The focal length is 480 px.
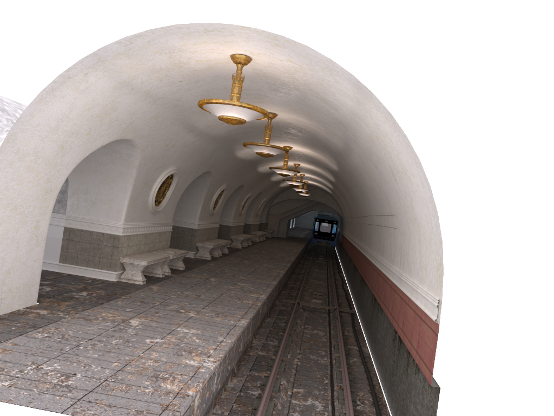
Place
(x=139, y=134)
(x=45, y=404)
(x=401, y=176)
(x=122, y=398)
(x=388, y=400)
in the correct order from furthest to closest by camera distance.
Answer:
(x=139, y=134) > (x=388, y=400) > (x=401, y=176) > (x=122, y=398) > (x=45, y=404)

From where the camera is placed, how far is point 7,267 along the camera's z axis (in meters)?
6.59

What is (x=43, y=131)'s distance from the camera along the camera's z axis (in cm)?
637

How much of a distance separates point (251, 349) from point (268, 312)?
3446 mm

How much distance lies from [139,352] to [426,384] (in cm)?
351

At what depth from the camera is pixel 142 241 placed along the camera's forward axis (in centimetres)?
1138

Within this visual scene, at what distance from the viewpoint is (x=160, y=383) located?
501 cm

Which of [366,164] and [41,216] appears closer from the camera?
[41,216]

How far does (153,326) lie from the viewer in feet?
23.3

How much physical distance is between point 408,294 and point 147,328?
12.6 feet

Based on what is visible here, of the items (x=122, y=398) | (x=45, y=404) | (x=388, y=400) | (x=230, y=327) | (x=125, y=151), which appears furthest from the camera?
(x=125, y=151)

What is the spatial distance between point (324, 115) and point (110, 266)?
17.9ft

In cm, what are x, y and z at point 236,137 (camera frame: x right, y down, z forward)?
(-108, -187, 1273)

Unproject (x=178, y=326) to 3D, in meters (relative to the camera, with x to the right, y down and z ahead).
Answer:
(-1.50, 1.80, 7.31)

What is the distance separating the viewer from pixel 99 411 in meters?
4.19

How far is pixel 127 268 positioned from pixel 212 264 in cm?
509

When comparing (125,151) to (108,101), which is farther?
(125,151)

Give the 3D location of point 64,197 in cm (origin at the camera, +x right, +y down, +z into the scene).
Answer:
(-455, -21, 1027)

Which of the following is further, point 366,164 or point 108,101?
point 366,164

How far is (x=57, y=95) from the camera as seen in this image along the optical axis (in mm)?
6060

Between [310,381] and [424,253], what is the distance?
4.10 meters

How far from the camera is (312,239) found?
1591 inches

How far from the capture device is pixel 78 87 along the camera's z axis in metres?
6.24
